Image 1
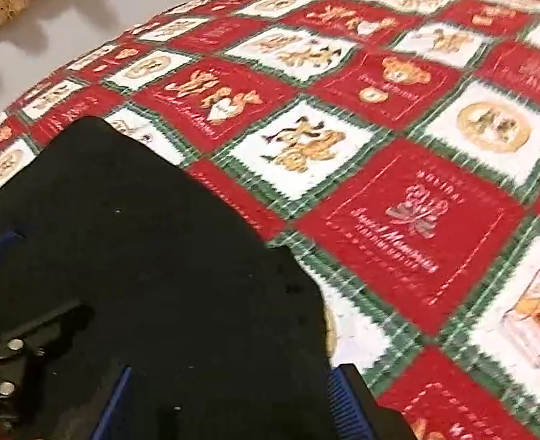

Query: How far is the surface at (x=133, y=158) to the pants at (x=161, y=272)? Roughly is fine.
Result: about 11 cm
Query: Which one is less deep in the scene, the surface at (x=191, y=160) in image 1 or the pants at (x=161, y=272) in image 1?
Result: the pants at (x=161, y=272) in image 1
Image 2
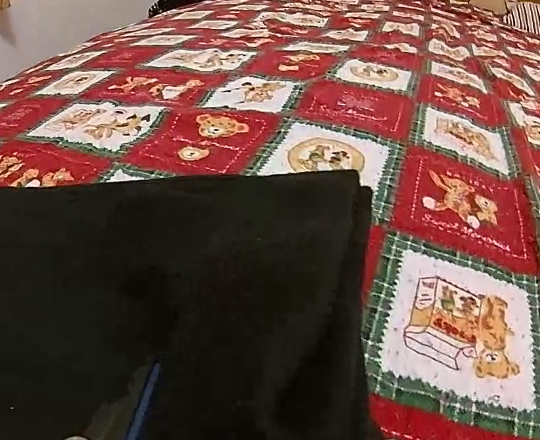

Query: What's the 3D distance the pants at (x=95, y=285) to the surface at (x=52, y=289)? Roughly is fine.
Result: about 2 cm
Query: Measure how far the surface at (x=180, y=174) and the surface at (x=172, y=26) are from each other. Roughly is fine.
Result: about 59 cm
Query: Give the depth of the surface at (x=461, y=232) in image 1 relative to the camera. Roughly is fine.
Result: about 18 cm
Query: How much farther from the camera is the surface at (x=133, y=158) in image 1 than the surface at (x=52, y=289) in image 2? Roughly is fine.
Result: 12 cm
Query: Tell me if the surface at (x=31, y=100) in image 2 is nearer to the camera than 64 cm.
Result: yes
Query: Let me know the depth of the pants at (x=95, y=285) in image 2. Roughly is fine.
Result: about 15 cm
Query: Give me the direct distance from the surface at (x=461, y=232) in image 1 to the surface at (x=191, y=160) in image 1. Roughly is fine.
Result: about 18 cm
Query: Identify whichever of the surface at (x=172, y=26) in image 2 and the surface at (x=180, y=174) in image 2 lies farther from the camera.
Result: the surface at (x=172, y=26) in image 2
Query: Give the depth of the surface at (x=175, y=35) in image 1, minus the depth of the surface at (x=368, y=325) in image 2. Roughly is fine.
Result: 32 cm
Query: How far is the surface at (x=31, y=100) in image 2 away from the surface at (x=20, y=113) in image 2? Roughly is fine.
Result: about 4 cm
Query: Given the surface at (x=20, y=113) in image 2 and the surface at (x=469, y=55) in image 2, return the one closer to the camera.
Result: the surface at (x=20, y=113) in image 2
